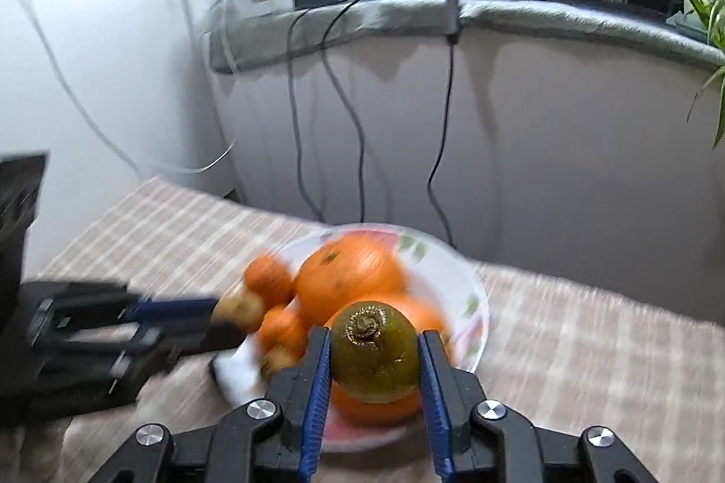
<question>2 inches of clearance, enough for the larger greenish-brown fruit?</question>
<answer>Yes</answer>
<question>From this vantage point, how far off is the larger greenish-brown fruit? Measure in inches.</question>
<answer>Approximately 4.1 inches</answer>
